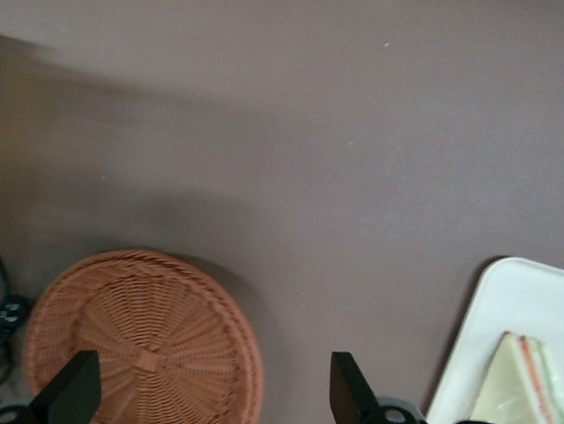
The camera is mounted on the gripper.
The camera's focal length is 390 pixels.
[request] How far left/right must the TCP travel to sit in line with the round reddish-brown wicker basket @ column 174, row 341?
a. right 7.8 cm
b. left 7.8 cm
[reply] b.
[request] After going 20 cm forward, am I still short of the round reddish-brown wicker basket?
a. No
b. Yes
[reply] b.
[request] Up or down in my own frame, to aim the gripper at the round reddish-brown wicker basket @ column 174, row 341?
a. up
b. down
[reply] b.
